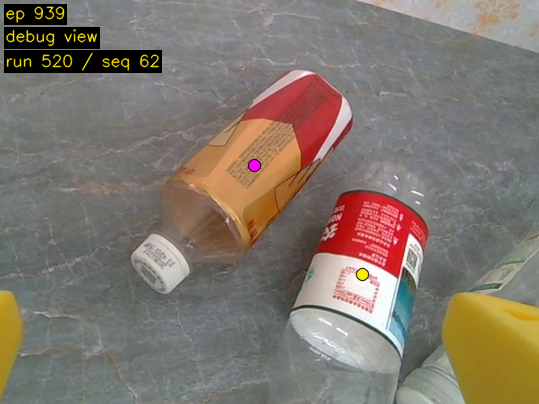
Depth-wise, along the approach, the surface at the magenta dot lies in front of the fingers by 15.5cm.
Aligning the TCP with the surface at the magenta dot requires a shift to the right.
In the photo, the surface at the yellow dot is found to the right of the gripper.
